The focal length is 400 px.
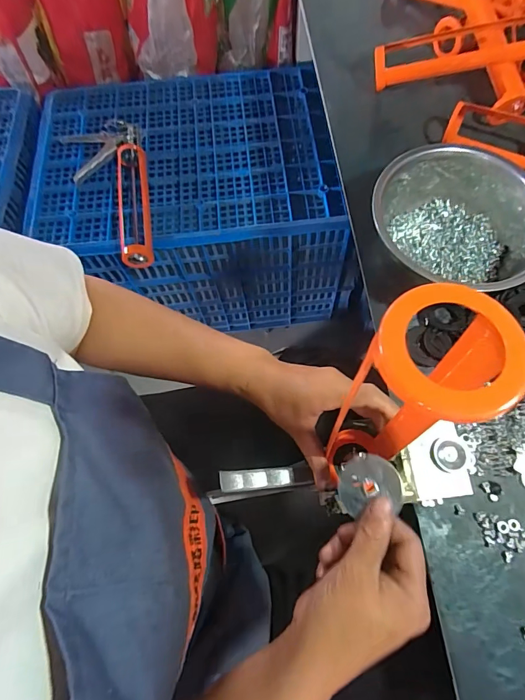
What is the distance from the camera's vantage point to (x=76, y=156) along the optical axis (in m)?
0.836

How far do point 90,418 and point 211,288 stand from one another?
2.140 feet

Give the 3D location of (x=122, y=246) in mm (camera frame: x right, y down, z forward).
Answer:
(-241, -180, 697)

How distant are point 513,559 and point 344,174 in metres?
0.489

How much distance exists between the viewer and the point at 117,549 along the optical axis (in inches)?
9.92

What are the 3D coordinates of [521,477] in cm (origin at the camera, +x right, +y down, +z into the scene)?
(24.8, 12.2, 37.1)

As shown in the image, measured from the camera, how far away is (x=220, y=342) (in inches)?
15.34

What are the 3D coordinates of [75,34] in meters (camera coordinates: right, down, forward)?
(-0.426, -0.724, 0.916)

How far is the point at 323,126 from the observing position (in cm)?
80.8

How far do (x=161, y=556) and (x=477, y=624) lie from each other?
0.901 feet

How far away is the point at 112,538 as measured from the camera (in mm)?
251

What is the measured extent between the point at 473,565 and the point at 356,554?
0.515ft

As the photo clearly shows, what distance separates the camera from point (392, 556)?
0.910 feet

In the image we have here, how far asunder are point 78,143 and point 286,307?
22.48 inches

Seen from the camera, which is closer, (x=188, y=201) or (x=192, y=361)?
(x=192, y=361)

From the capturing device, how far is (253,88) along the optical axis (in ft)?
2.860

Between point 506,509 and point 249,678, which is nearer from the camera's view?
point 249,678

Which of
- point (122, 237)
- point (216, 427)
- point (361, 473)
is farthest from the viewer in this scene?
point (122, 237)

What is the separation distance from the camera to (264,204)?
2.486 ft

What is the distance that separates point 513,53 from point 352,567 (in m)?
0.629

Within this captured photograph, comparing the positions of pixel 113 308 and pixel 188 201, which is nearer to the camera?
pixel 113 308

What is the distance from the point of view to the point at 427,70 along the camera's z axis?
20.48 inches

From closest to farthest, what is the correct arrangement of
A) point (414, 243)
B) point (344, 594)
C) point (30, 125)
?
point (344, 594) → point (414, 243) → point (30, 125)
